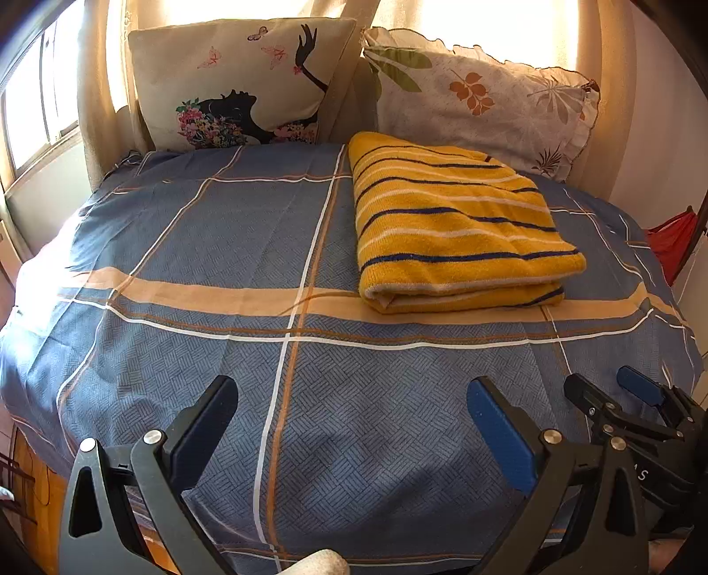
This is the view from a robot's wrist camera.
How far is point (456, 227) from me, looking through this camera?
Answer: It's roughly 19.2 cm from the lens.
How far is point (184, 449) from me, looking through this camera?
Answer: It's roughly 6.2 cm from the lens.
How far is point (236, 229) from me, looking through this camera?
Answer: It's roughly 25.1 cm from the lens.
